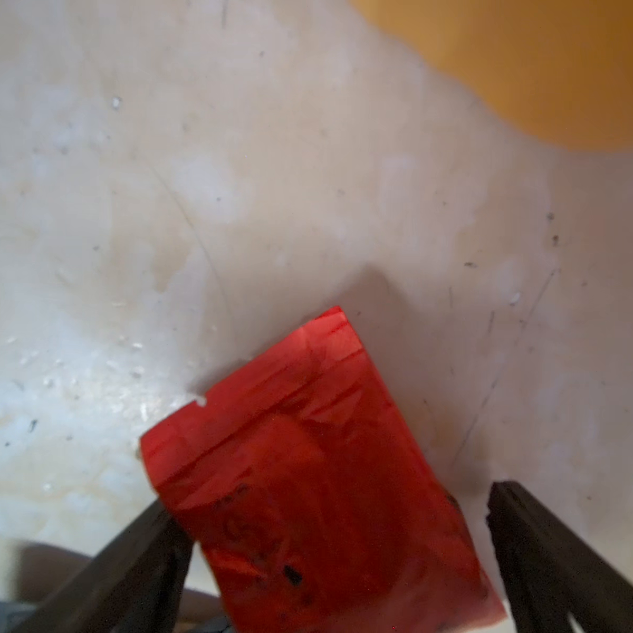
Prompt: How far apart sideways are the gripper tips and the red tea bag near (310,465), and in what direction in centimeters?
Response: 0.6 cm left.

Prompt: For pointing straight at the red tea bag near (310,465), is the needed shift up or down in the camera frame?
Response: Up.

